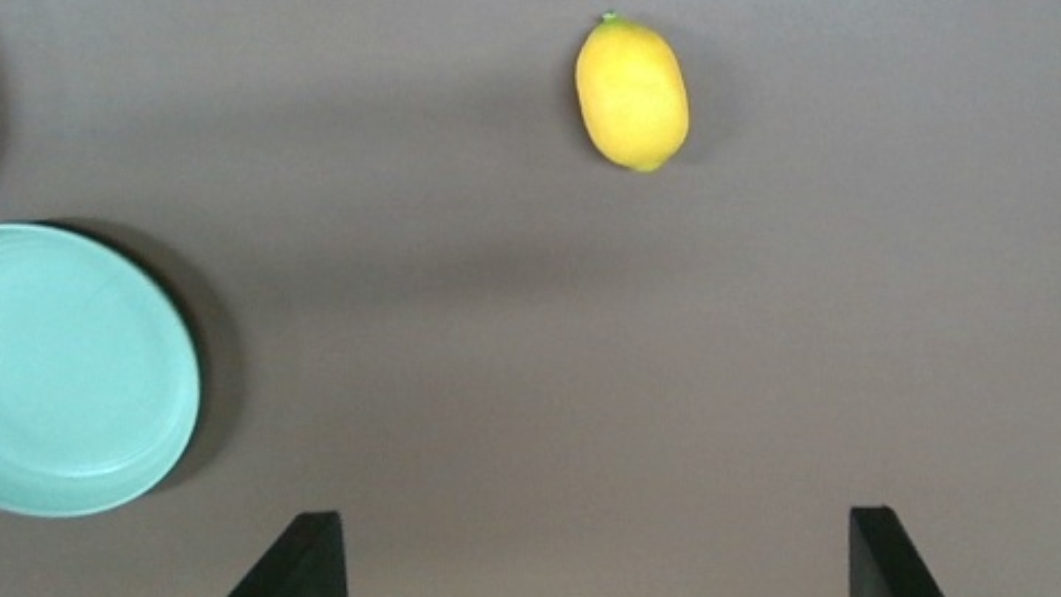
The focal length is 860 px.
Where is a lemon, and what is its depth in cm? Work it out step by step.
Location: (633, 98)
Opposite edges: (616, 16), (647, 169)
Span in the image = √((647 - 616)² + (169 - 16)²) = 156 px
Actual span ≈ 8.9 cm
Depth = focal length × actual span / span in the image = 860 × 8.9 / 156 = 49.1 cm
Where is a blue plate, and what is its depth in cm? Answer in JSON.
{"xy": [69, 376], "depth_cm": 56.0}
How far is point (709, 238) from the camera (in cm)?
55.2
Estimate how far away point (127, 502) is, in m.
0.591
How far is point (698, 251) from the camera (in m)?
0.555
